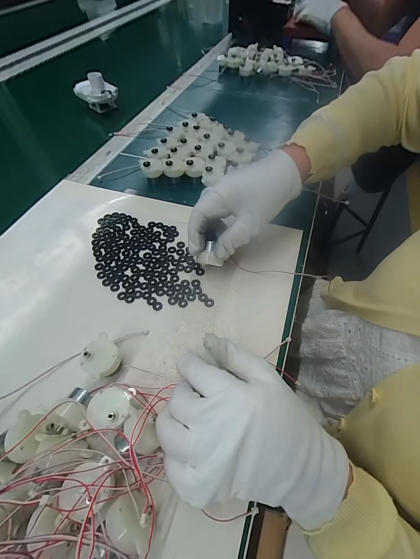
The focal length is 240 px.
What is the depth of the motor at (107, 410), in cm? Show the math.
Edge pixels: (86, 407), (132, 407)
Physical size ≈ 3.8 cm
Size in the image = 132 - 86 = 46 px
Distance = focal length * physical size / size in the image = 240 * 3.8 / 46 = 19.8 cm
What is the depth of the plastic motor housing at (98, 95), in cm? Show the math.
Edge pixels: (83, 80), (114, 108)
Physical size ≈ 8.6 cm
Size in the image = sqrt((114 - 83)^2 + (108 - 80)^2) = 42 px
Distance = focal length * physical size / size in the image = 240 * 8.6 / 42 = 49.1 cm
